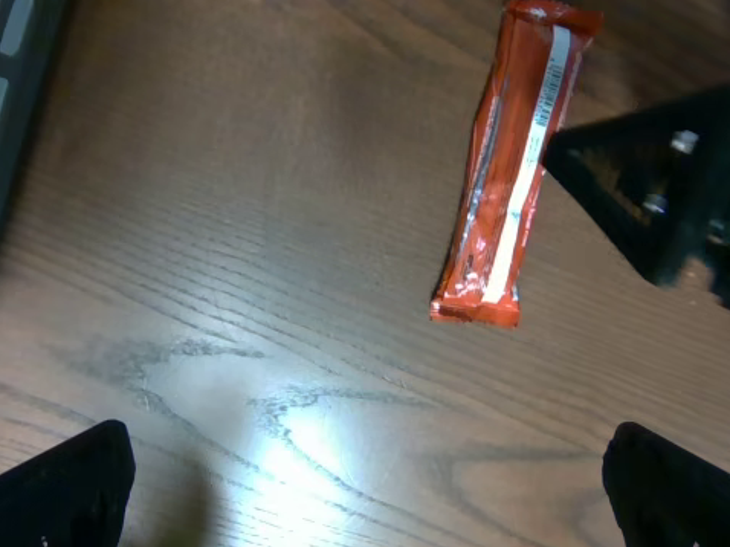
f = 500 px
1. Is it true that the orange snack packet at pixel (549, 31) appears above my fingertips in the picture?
Yes.
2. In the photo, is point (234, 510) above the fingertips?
No.
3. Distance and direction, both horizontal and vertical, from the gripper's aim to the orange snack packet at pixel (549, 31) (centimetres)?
About 9.4 centimetres right and 7.3 centimetres up.
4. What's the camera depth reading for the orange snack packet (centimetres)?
About 25.3 centimetres from the camera.
